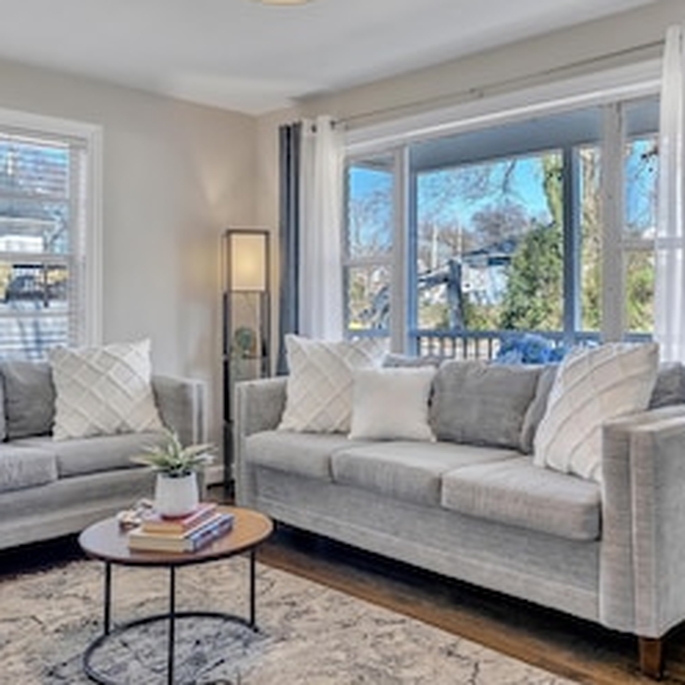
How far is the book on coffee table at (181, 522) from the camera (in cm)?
252.7
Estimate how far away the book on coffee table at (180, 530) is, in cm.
244.5
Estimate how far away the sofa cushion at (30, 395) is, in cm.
397.7
